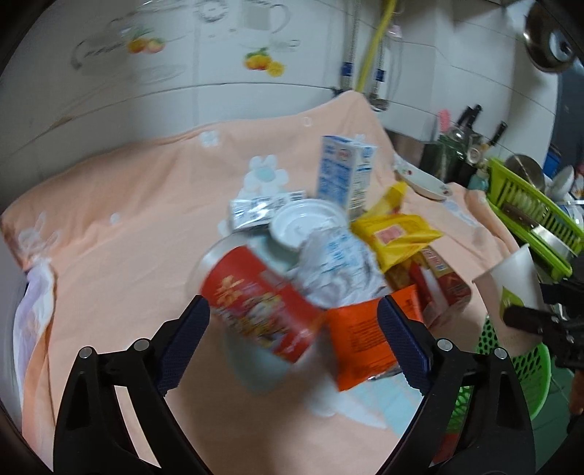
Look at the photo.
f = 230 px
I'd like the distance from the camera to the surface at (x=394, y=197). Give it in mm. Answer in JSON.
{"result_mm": 254}
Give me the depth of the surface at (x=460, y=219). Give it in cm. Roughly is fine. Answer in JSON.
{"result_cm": 46}
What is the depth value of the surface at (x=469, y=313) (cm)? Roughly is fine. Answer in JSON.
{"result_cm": 24}
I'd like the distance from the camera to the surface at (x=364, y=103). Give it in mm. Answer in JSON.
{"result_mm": 484}
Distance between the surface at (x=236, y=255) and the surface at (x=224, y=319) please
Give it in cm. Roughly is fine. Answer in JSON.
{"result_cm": 6}
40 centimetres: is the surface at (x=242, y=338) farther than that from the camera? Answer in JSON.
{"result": false}
